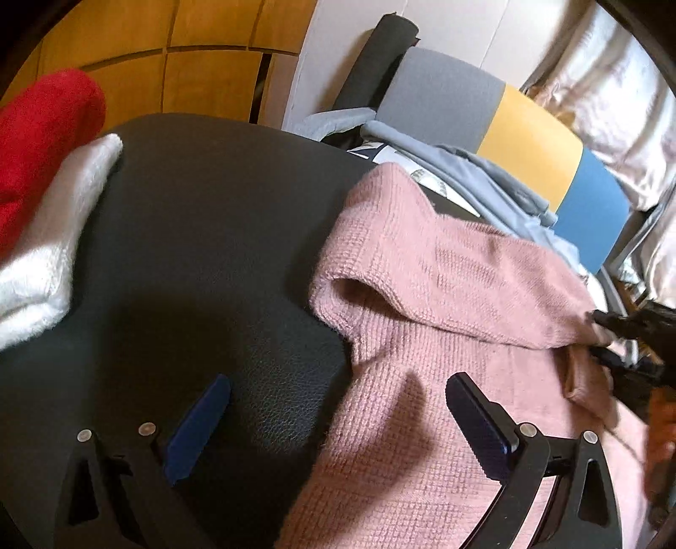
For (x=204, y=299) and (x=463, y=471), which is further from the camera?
(x=204, y=299)

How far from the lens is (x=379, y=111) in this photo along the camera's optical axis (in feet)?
2.47

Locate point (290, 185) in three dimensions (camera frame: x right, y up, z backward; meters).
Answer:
(-0.047, 0.112, -0.244)

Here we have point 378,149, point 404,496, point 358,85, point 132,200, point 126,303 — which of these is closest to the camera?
point 404,496

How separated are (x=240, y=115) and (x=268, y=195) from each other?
0.87 metres

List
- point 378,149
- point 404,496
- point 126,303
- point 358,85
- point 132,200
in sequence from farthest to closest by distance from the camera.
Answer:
point 358,85
point 378,149
point 132,200
point 126,303
point 404,496

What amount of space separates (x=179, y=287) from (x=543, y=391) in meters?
0.27

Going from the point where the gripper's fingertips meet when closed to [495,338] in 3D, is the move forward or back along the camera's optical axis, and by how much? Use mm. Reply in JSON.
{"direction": "forward", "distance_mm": 26}

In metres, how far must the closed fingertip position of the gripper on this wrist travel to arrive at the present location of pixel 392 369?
0.03

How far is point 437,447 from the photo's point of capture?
0.10 meters

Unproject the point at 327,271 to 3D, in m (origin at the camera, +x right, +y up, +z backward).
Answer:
(-0.004, 0.011, -0.124)

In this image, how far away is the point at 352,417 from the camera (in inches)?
4.25

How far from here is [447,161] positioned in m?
0.63

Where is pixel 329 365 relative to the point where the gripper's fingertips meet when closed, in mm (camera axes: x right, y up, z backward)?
(-4, -4, -8)

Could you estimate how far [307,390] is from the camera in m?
0.13

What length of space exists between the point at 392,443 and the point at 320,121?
0.61 metres

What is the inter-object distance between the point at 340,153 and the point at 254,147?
124 mm

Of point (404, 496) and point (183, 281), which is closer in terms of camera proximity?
point (404, 496)

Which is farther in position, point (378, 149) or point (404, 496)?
point (378, 149)

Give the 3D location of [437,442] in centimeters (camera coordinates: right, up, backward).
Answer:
(4.9, -7.2, -10.5)

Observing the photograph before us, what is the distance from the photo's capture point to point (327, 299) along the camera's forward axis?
0.470 feet

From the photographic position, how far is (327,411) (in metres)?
0.12

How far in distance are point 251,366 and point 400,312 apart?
0.08 metres

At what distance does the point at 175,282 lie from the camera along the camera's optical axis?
14.1 cm

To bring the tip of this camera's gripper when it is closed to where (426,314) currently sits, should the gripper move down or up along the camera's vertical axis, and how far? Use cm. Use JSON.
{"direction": "up", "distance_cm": 2.3}

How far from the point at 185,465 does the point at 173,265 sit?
0.13m

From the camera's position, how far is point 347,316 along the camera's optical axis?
0.477ft
